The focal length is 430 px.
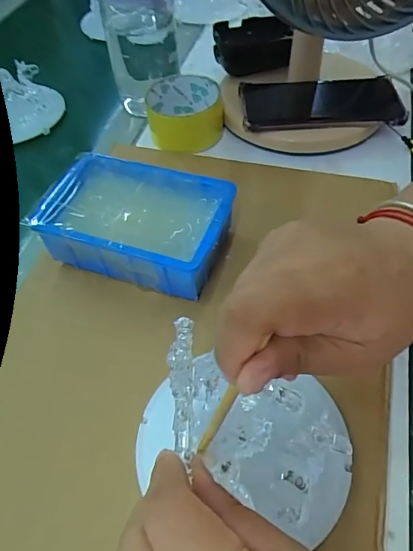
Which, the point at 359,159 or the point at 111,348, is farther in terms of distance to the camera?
the point at 359,159

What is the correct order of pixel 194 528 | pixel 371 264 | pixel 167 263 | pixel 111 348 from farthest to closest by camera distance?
pixel 111 348
pixel 167 263
pixel 371 264
pixel 194 528

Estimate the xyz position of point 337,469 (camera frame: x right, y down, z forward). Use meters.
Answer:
(0.079, 0.116, 0.257)

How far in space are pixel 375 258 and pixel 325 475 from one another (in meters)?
0.148

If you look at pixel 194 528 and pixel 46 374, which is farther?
pixel 46 374

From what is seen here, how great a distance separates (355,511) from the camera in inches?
9.81

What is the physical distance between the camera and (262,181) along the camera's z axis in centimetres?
45.2

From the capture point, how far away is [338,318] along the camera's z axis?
157mm

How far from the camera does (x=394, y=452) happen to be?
0.888 feet

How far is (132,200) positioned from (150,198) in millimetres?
16

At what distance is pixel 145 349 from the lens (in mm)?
344

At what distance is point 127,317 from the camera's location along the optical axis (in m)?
0.351

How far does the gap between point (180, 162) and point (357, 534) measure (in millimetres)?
366

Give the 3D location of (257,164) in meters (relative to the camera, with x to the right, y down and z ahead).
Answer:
(0.053, -0.116, 0.448)

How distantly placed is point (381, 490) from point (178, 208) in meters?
0.249

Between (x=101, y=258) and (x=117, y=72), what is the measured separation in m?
0.253

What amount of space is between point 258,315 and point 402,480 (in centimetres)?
18.8

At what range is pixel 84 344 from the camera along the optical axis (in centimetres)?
34.7

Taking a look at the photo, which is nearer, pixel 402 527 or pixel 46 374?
pixel 402 527

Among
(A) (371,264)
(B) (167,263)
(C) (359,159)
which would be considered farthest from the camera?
(C) (359,159)

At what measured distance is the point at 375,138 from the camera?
453 millimetres

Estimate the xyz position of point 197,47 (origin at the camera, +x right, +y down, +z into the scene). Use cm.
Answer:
(-1.2, -32.3, 60.9)

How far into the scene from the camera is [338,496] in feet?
0.817
